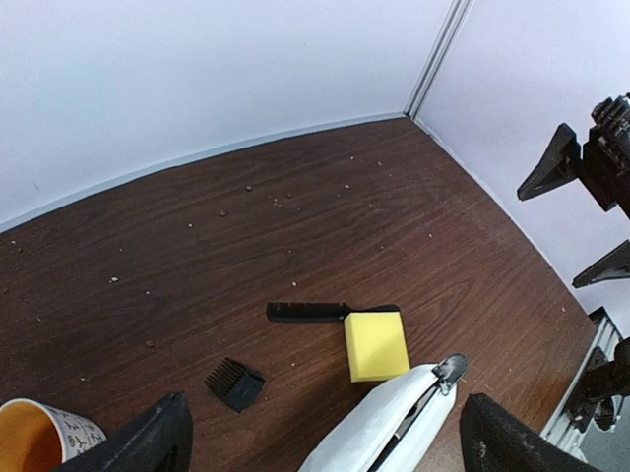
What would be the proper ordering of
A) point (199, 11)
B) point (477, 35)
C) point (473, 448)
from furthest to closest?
point (477, 35) → point (199, 11) → point (473, 448)

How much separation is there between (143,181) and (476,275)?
0.597 metres

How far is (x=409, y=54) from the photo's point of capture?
2.214ft

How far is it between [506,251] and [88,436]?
0.721 metres

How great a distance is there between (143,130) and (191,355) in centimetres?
36.2

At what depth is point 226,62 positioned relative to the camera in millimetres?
463

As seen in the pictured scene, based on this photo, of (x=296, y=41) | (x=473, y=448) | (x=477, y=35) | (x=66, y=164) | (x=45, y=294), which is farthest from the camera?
(x=477, y=35)

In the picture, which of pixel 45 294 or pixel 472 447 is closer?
pixel 472 447

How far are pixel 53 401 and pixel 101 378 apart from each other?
0.076 m

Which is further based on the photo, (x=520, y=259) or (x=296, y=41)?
(x=520, y=259)

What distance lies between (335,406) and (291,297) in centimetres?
15.4

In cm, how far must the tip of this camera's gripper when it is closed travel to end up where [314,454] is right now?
24.1

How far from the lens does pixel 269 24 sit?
0.447m

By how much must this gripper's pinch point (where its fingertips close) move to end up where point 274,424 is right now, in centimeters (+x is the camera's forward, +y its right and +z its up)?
(24.6, -5.8, -15.2)

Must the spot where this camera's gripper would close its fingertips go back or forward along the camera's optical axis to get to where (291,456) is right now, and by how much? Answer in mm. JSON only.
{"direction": "forward", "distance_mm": 228}

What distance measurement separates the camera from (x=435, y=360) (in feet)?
1.411

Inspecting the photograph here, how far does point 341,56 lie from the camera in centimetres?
58.2

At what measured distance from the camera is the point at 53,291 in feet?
1.151

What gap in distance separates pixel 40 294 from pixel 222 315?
0.897ft

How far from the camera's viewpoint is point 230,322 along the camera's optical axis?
400 millimetres

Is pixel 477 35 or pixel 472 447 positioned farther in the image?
pixel 477 35

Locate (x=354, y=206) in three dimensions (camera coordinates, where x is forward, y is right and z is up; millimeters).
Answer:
(567, 53, 68)

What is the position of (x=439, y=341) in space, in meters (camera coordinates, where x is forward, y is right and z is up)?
(0.449, 0.168, -0.140)

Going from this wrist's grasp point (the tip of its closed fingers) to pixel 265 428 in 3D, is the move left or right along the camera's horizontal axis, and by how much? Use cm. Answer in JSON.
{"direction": "left", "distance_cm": 6.8}

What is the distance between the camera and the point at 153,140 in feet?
1.605

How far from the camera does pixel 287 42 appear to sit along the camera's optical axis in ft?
1.626

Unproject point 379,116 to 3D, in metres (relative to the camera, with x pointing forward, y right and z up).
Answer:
(0.775, 0.137, 0.321)
